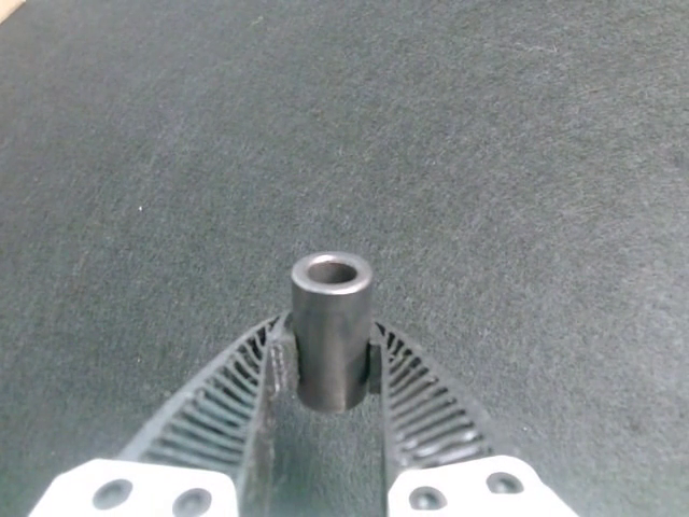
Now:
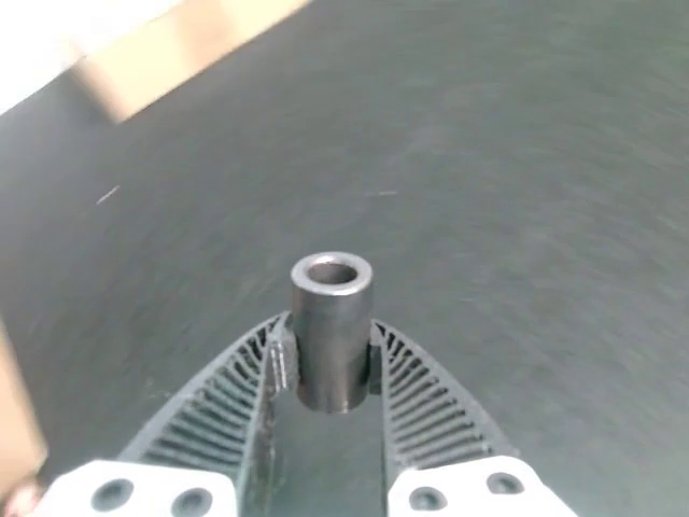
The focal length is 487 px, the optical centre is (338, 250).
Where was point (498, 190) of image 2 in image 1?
[258, 168]
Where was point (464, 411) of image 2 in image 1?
on the gripper
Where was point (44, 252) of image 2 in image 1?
out of view
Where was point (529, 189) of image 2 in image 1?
[288, 160]
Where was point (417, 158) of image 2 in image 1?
[164, 153]
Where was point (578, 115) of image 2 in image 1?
[325, 72]
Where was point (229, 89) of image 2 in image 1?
out of view
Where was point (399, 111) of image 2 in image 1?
[138, 104]
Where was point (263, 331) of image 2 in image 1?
on the gripper
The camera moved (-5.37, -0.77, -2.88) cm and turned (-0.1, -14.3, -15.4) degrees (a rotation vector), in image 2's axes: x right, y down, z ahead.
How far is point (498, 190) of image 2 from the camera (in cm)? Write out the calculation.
Same point in image 1: (258, 168)
Lens distortion: small
Without the rotation = (258, 168) rotated by (0.1, 14.3, 15.4) degrees = (404, 165)
Disparity in x = 404 - 498 = -94 px
Pixels from centre = 404 - 338 = 66 px
Depth = (focal length * move right - pixels from centre * move ahead) / disparity = (487 * (-5.37) - 66 * (-2.88)) / (-94) = (-2615.19 - (-190.08)) / (-94) = -2425.11 / (-94) = 25.8 cm
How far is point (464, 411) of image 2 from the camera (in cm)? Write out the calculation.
Same point in image 1: it moves with the camera, so can't triangulate
Estimated depth ~ 9.5 cm
